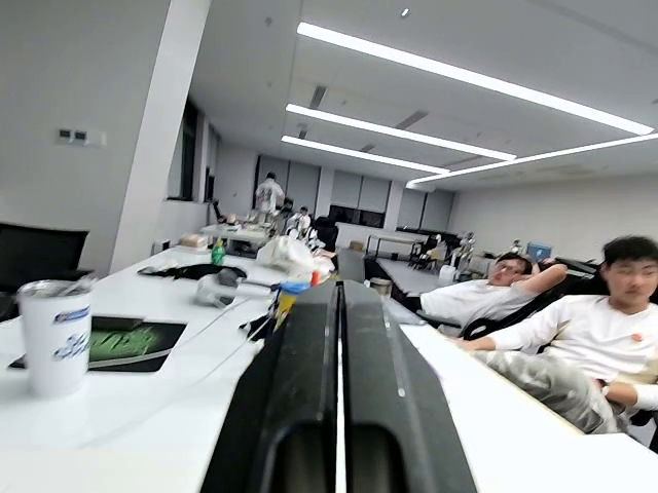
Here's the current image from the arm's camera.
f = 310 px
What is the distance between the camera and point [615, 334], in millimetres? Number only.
1149
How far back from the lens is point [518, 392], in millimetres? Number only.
732
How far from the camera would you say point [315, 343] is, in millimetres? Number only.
68
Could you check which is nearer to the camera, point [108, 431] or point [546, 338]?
point [108, 431]
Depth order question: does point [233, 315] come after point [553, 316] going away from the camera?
Nope
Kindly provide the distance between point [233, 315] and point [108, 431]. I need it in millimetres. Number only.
523
